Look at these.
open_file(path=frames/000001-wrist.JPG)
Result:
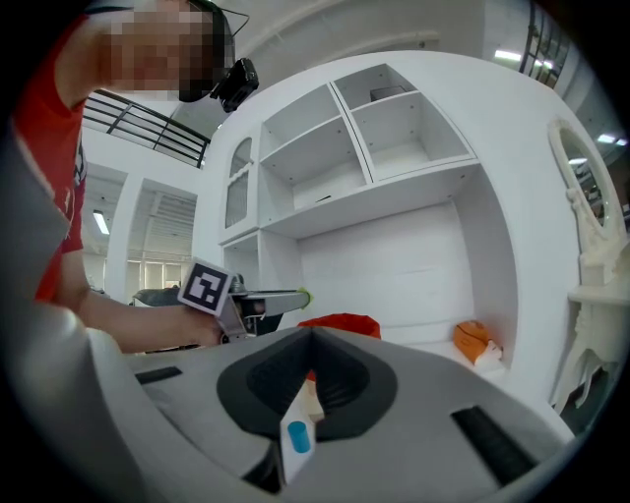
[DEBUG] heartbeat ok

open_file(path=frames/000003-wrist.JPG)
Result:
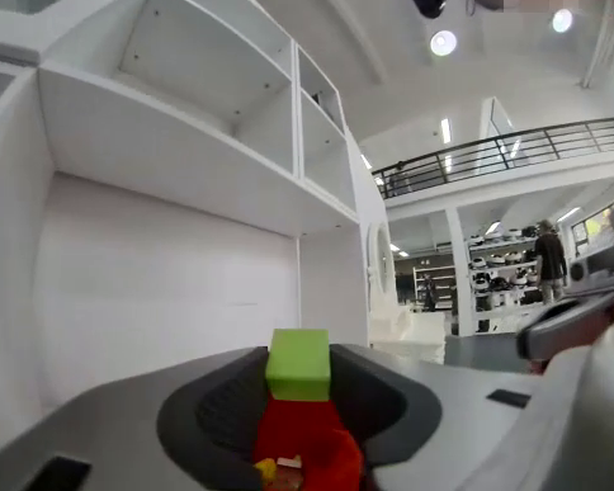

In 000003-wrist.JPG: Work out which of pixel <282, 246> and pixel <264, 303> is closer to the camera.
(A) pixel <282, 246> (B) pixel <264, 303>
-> (B)
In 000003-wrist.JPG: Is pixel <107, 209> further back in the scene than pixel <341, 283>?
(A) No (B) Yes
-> (A)
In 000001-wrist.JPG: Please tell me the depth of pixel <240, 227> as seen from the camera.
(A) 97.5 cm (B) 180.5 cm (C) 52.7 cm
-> (C)
